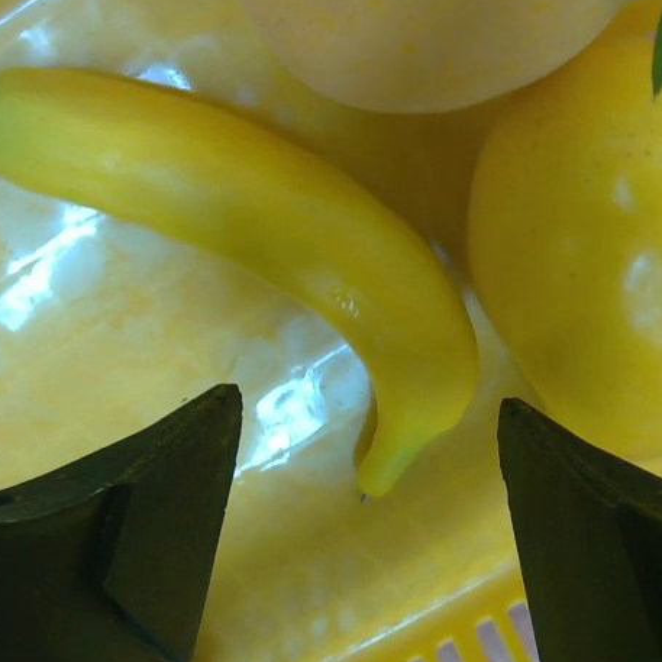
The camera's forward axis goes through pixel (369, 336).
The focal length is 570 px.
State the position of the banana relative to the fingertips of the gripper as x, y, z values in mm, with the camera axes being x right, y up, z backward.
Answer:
(-48, 58, 30)
